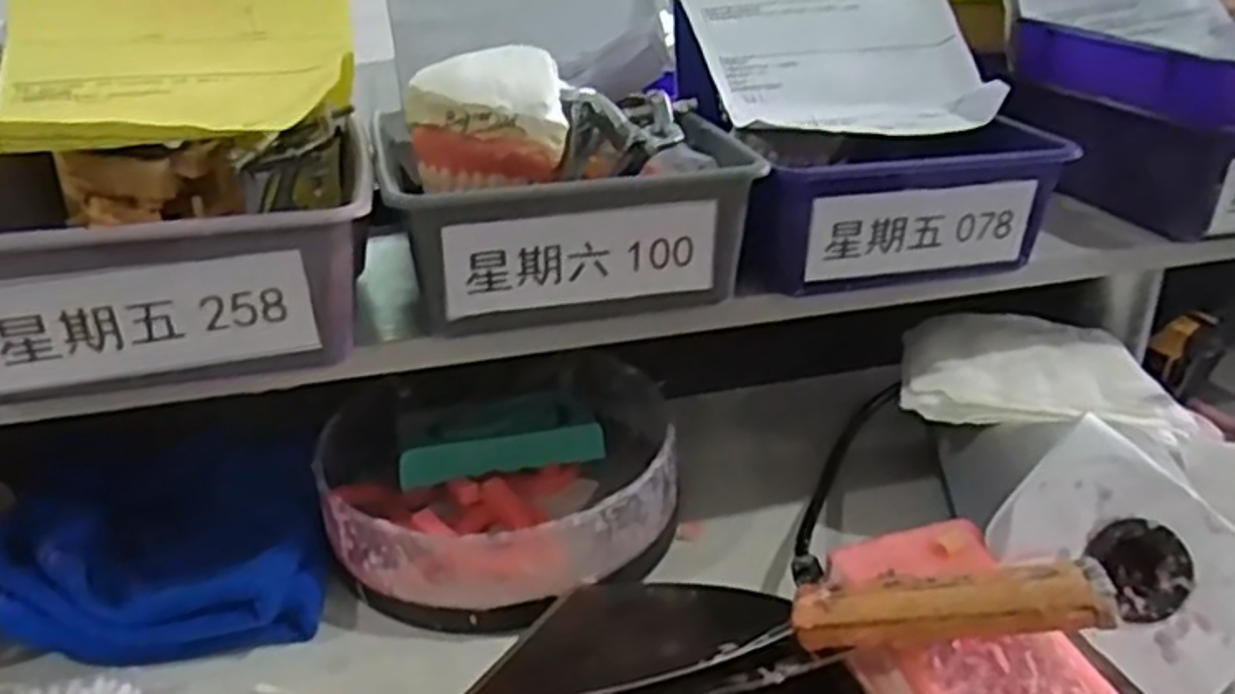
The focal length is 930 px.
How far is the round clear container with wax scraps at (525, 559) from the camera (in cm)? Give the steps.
Edges: (315, 488), (678, 488)
Actual size ≈ 18.9 cm
Apparent size = 678 - 315 = 363 px
Depth = focal length * actual size / apparent size = 930 * 18.9 / 363 = 48.4 cm
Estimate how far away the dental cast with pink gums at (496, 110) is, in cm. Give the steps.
Edges: (405, 118), (568, 119)
Actual size ≈ 6.7 cm
Apparent size = sqrt((568 - 405)^2 + (119 - 118)^2) = 163 px
Depth = focal length * actual size / apparent size = 930 * 6.7 / 163 = 38.2 cm
